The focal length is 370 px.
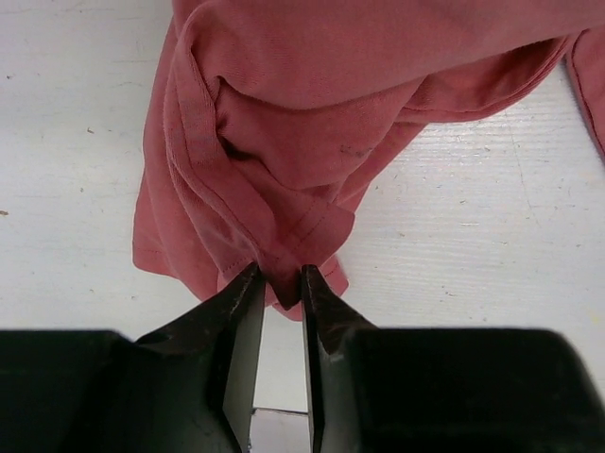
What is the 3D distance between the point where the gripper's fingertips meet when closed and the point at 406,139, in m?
0.087

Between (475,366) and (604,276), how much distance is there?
0.794 ft

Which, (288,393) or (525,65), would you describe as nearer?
(525,65)

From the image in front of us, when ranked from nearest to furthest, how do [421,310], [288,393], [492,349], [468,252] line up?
1. [492,349]
2. [468,252]
3. [421,310]
4. [288,393]

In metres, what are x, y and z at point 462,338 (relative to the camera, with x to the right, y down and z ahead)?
(0.016, 0.010, 0.034)

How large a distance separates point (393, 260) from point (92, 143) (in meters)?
0.191

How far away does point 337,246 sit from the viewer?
6.26 inches

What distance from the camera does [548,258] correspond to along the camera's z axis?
21.1 centimetres

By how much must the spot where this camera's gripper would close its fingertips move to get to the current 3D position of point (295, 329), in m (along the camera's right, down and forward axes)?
(0.005, 0.057, 0.126)

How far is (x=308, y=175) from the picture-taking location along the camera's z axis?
0.470 feet

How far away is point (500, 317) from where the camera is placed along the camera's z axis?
0.241 meters

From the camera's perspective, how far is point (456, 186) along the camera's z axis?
195 mm

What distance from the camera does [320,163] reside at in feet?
0.466

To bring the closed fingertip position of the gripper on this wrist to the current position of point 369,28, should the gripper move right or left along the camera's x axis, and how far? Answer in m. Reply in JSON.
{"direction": "right", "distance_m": 0.029}

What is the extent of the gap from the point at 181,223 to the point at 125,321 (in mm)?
154

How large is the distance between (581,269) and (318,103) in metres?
0.190

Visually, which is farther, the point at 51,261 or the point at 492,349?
the point at 51,261

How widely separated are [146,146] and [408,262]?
6.35 inches

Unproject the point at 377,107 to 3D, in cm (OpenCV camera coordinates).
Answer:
(3.0, -4.5, 13.5)

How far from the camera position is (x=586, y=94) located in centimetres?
15.7

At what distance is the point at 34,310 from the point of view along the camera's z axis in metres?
0.312

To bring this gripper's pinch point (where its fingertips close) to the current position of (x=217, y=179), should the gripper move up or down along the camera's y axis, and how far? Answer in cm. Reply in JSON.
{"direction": "up", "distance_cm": 3.5}

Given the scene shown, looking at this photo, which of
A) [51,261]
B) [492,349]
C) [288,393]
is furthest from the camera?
[288,393]

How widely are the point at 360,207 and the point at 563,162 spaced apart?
0.101 m

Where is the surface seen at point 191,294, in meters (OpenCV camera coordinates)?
(-0.076, 0.048, 0.271)

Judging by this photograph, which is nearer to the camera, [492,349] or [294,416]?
[492,349]

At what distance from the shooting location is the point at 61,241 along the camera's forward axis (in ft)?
0.857
